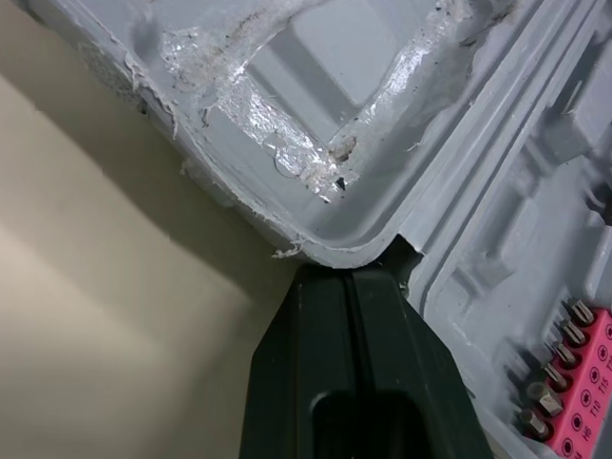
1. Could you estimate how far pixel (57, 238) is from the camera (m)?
Around 0.079 m.
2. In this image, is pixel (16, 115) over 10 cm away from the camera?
no
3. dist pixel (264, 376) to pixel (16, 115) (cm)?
Straight line: 6.5 cm.
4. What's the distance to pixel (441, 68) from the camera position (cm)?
Looks like 12.0 cm.
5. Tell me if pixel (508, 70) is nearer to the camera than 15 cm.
yes
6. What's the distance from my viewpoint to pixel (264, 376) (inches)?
2.5 in.
